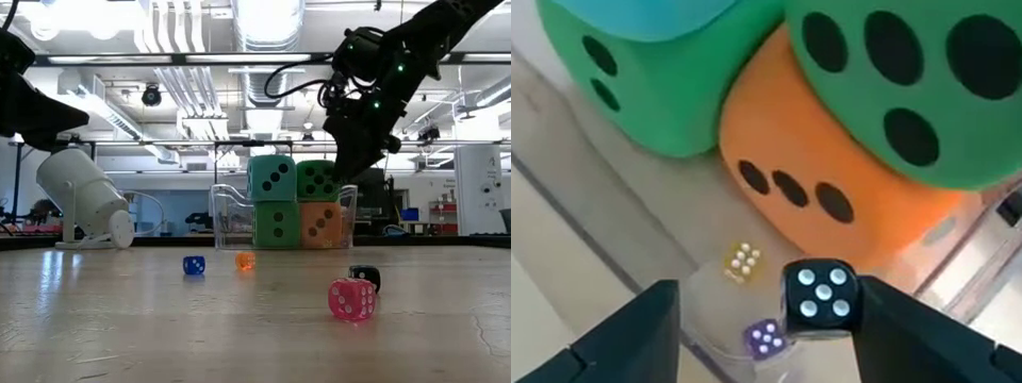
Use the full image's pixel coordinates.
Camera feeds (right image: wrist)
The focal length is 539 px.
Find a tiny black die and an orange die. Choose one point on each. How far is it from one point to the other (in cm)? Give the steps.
Tiny black die: at (823, 295), depth ≈ 10.5 cm
Orange die: at (818, 186), depth ≈ 17.6 cm
Offset across the image ≈ 2.8 cm
Depth offset = 17.6 − 10.5 = 7.1 cm
Total distance = √(offset across the image² + depth offset²) = √(2.8² + 7.1²) = 7.6 cm
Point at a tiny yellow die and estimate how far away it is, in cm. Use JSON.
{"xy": [740, 263], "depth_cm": 23.0}
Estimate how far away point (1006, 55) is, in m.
0.100
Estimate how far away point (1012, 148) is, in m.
0.111
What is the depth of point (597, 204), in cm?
23.1
